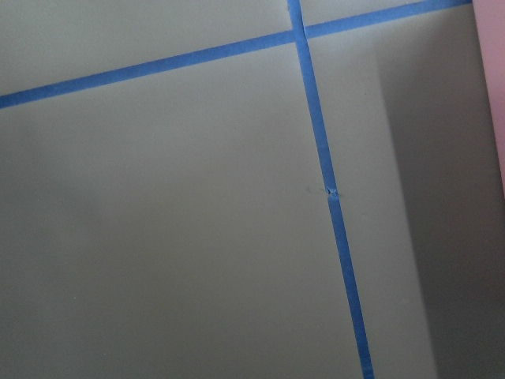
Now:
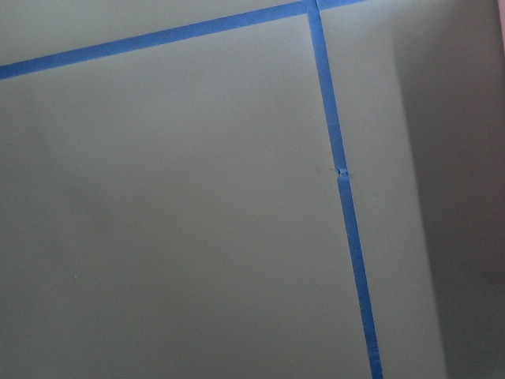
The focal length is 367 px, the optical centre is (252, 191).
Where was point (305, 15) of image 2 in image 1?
[294, 43]
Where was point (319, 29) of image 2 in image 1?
[308, 57]
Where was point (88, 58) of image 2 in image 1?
[86, 87]
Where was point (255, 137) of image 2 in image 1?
[247, 160]
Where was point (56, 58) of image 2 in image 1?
[55, 87]
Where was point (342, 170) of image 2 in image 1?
[332, 191]
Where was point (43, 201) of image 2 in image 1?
[43, 225]
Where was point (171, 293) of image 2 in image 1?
[168, 312]
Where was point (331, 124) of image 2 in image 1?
[320, 146]
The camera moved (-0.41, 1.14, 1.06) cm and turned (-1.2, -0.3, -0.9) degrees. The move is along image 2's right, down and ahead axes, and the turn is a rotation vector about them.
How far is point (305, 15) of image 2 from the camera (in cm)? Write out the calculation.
Same point in image 1: (294, 43)
Lens distortion: small
Corrected for the turn = (294, 43) rotated by (1.2, 0.3, 0.9) degrees = (299, 35)
Shift in y = 35 − 15 = 20 px
Pixels from centre = 35 − 191 = -156 px
Depth = (focal length × move down − pixels from centre × move ahead) ÷ shift = (367 × 1.14 − (-156) × 1.06) ÷ 20 = (418.38 − (-165.36)) ÷ 20 = 583.74 ÷ 20 = 29.2 cm
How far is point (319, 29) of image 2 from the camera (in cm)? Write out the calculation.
Same point in image 1: (308, 57)
Lens distortion: small
Corrected for the turn = (308, 57) rotated by (1.2, 0.3, 0.9) degrees = (313, 49)
Shift in y = 49 − 29 = 20 px
Pixels from centre = 49 − 191 = -142 px
Depth = (focal length × move down − pixels from centre × move ahead) ÷ shift = (367 × 1.14 − (-142) × 1.06) ÷ 20 = (418.38 − (-150.52)) ÷ 20 = 568.9 ÷ 20 = 28.4 cm
